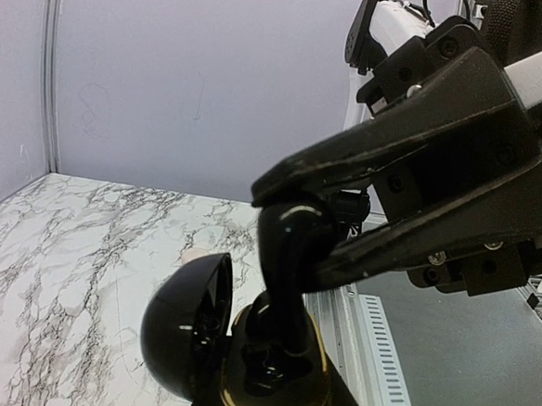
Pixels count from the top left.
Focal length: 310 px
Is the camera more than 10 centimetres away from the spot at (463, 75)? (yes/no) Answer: no
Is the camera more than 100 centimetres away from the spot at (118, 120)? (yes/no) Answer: no
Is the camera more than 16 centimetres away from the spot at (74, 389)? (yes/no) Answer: yes
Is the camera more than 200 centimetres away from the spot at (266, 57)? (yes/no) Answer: no
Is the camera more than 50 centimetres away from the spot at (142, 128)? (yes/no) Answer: yes
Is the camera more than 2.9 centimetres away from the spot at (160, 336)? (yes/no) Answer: yes
